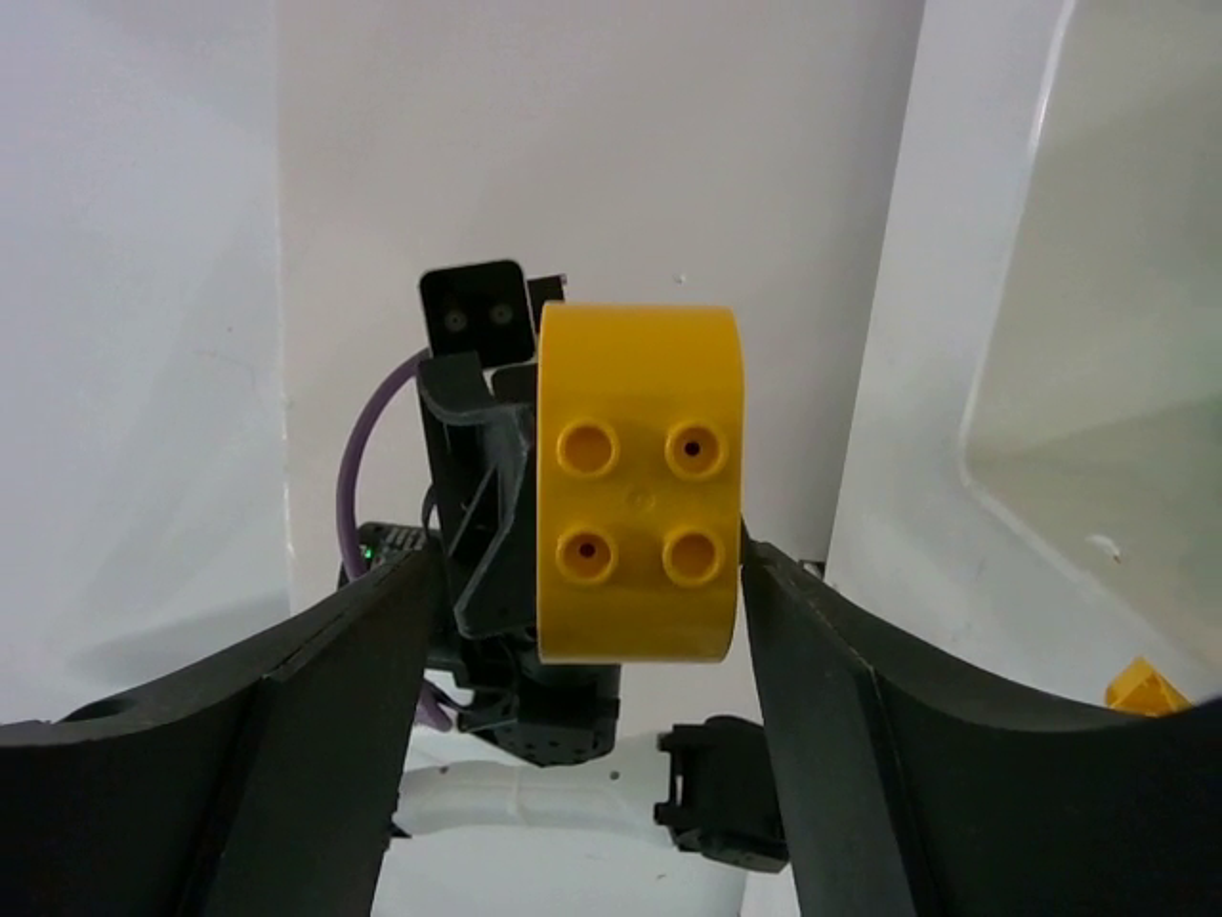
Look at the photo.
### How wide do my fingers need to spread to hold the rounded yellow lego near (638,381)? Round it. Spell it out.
Three centimetres.

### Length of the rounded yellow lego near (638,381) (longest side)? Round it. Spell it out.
Six centimetres.

